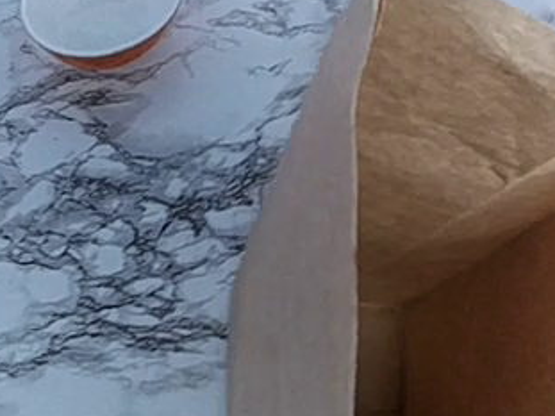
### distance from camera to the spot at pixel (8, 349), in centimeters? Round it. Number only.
36

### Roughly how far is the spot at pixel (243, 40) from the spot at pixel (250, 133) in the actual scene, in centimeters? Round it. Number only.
9

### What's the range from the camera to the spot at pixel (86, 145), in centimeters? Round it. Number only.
42

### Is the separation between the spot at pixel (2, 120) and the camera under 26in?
yes

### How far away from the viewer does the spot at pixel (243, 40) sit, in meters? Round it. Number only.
0.47

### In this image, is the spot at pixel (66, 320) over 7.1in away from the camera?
yes

